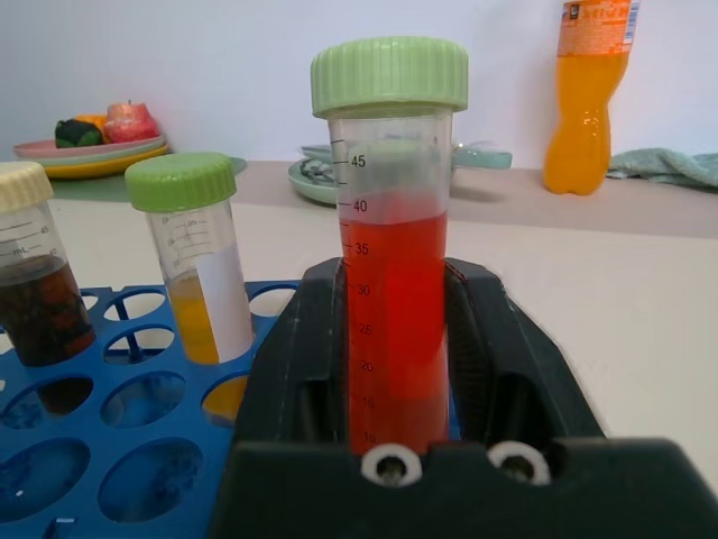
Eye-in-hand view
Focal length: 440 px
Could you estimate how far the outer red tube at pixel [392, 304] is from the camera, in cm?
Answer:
The camera is 9.7 centimeters from the outer red tube at pixel [392, 304].
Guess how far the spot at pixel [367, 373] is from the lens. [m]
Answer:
Around 0.106 meters.
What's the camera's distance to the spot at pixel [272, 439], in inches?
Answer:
Looks like 2.5 inches.
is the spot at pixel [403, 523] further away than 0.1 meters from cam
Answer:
nope
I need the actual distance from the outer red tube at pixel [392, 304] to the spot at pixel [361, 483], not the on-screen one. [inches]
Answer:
Roughly 1.9 inches.
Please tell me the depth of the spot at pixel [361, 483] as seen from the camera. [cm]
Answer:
Estimated at 5.4 centimeters.
